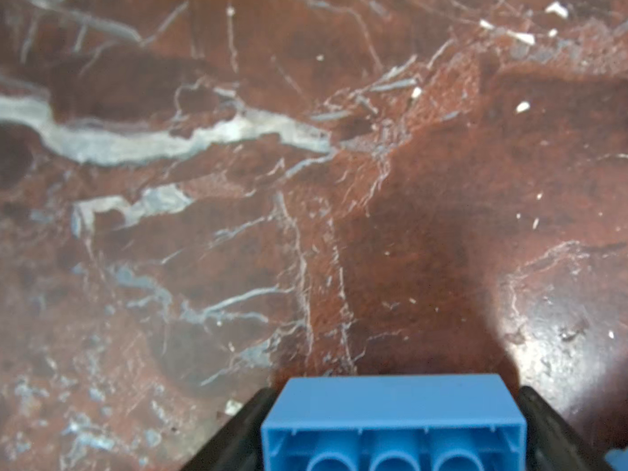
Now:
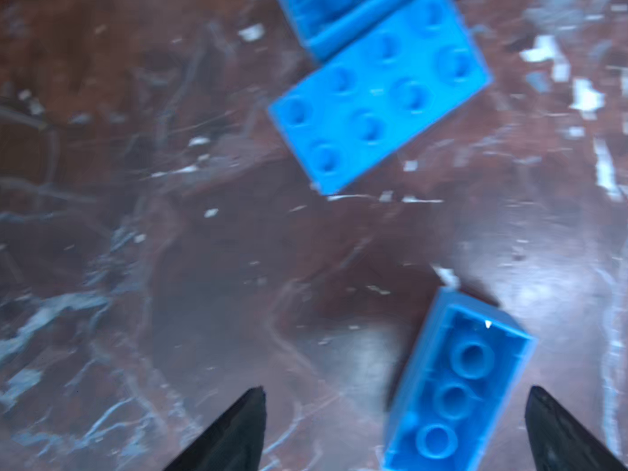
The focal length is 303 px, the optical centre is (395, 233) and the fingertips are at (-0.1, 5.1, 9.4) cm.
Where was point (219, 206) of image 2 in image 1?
[538, 104]
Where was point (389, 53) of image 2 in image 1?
out of view
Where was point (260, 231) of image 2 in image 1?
[568, 161]
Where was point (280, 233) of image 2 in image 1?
[590, 175]
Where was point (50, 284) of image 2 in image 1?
[267, 92]
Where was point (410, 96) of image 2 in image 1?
out of view
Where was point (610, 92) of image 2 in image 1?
out of view
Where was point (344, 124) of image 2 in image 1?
out of view
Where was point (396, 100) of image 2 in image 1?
out of view
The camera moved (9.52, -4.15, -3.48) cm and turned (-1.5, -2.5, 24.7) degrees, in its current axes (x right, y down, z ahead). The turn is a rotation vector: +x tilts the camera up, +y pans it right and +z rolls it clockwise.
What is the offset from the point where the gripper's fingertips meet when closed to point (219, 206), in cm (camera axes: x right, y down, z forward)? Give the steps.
Match in image 1: (538, 104)
Lens distortion: small
With the camera's turn undone = (538, 104) rotated by (1.5, 2.5, -24.7) degrees = (485, 40)
Parallax in x = 485 - 219 = 266 px
Pixels from centre = 485 - 395 = 90 px
Depth = (focal length · move right - pixels from centre · move ahead) / parallax = (303 · 9.52 - 90 · (-3.48)) / 266 = (2884.56 - (-313.2)) / 266 = 3197.76 / 266 = 12.0 cm
Right of the camera = (x - centre x) · depth / focal length = (219 - 395) · 12.0 / 303 = -7.0 cm
Down from the camera = (y - centre y) · depth / focal length = (206 - 233) · 12.0 / 303 = -1.1 cm
Offset = (right, down, depth) - fingertips = (-7.0, -1.1, 12.0) - (-0.1, 5.1, 9.4) = (-6.9, -6.2, 2.6) cm
Between the fingers? no
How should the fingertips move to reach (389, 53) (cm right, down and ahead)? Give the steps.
Match in image 1: out of view, so can't triangulate
Depth ≈ 9.3 cm
Right of the camera ≈ -0.2 cm
Down from the camera ≈ -5.2 cm
Offset = (right, down, depth) - fingertips = (-0.2, -5.2, 9.3) - (-0.1, 5.1, 9.4) = (-0.1, -10.3, -0.1) cm
Between the fingers? no
